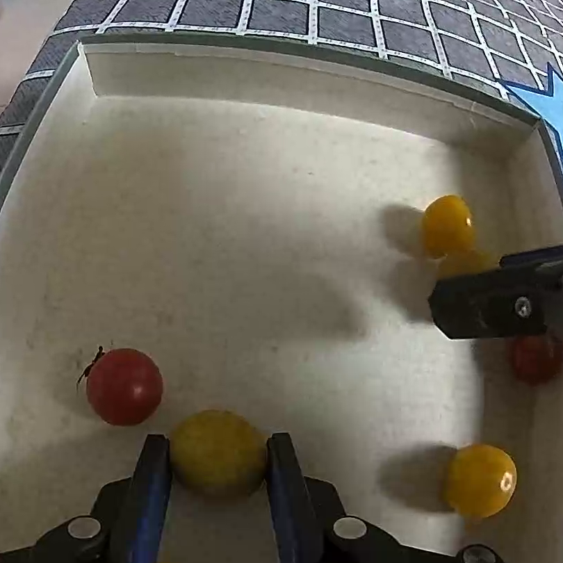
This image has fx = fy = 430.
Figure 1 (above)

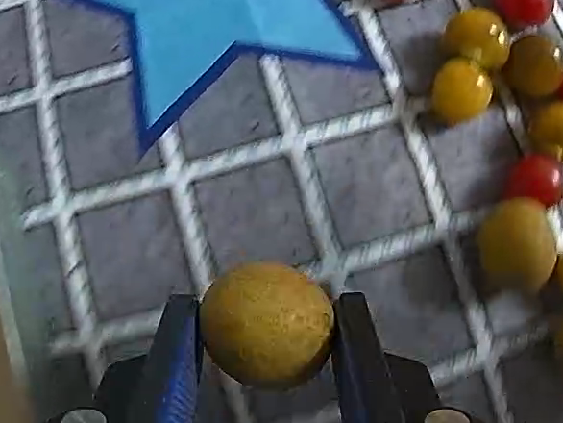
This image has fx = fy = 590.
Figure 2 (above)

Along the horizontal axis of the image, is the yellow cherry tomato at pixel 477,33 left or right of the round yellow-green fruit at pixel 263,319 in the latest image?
Right
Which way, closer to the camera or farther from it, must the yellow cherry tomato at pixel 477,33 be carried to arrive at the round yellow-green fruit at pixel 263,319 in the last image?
Closer
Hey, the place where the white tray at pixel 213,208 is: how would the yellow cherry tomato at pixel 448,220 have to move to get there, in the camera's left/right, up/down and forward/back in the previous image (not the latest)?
Left: 82 millimeters, up: 6 millimeters, forward: 20 millimeters
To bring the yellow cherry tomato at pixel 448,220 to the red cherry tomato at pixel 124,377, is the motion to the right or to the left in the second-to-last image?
Left
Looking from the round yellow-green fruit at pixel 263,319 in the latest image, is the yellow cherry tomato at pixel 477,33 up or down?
Up
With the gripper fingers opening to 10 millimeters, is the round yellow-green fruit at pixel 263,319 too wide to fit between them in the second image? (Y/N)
Y
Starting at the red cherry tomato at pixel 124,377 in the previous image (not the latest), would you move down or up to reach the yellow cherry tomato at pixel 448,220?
Up
